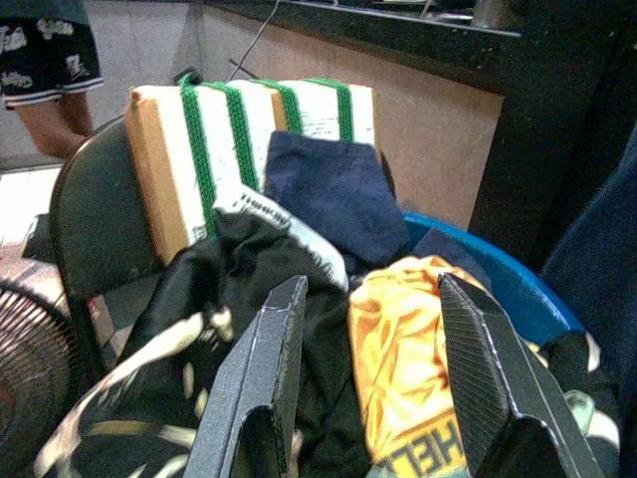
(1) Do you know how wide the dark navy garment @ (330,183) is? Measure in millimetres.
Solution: The dark navy garment @ (330,183) measures 153 mm across.
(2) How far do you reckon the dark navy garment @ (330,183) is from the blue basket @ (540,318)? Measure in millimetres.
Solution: The blue basket @ (540,318) lies at a distance from the dark navy garment @ (330,183) of about 209 mm.
